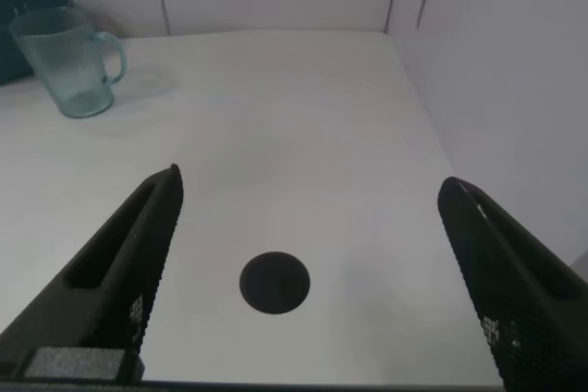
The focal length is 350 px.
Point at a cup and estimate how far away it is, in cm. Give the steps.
Location: (72, 69)
Edges: (39, 78), (108, 32)
Size in pixels = √((108 - 39)² + (78 - 32)²) = 83 px
Real size ≈ 9.8 cm
Depth = focal length · real size / size in pixels = 350 · 9.8 / 83 = 41.3 cm
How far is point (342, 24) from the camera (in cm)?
64.7
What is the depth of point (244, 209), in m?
0.35
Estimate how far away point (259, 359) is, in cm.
25.5
